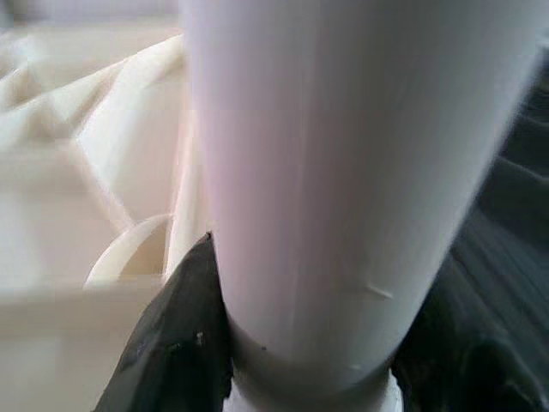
camera-to-landmark leg located at (342, 172) distance (centimeters)	5.5
pixel (498, 64) observed depth (centimeters)	4.9
pixel (476, 59) observed depth (centimeters)	4.8
viewer distance to pixel (317, 390) (centimeters)	6.1
depth at pixel (334, 26) (centimeters)	4.5
d(the landmark leg located at (342, 172), pixel (317, 390)) (centimeters)	3.9
pixel (334, 26) → pixel (311, 132) length (centimeters)	1.5
